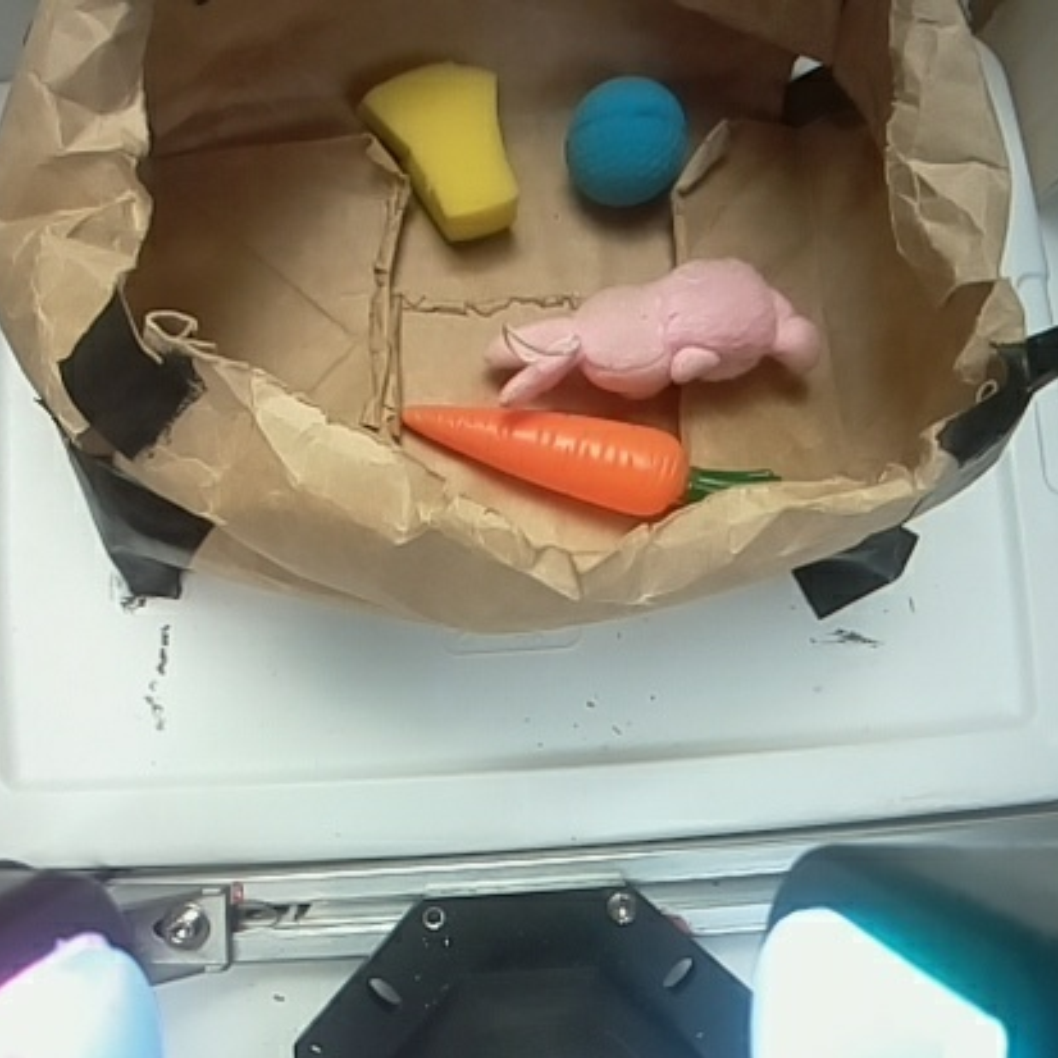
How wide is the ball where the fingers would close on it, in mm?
~42 mm

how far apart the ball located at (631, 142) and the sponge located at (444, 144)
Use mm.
~62 mm

